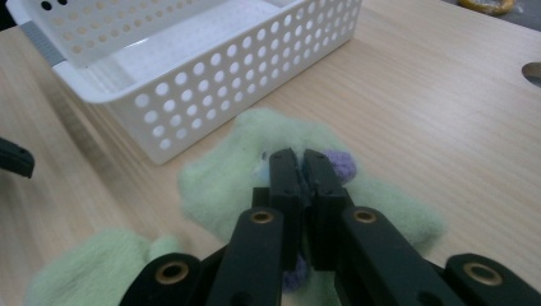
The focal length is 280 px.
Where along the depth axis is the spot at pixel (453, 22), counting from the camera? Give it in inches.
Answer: 13.5
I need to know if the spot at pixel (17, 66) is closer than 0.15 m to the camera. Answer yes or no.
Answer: no
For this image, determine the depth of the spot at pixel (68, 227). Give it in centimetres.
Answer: 20.4
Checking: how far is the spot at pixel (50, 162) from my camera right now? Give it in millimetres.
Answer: 241
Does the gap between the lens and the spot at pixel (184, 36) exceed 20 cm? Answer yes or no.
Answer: yes
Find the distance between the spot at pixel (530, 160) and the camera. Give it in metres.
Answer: 0.219
